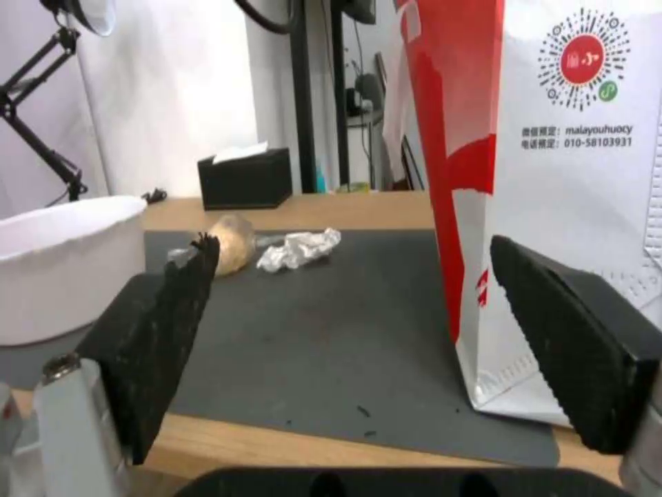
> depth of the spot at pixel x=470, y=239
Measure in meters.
about 0.250 m
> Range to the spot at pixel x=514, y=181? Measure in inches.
about 8.7 in
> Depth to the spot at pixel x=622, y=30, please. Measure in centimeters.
about 18.3 cm
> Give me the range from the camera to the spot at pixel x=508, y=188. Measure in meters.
about 0.224 m
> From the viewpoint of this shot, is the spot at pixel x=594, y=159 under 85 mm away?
no
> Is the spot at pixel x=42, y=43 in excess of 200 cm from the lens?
no
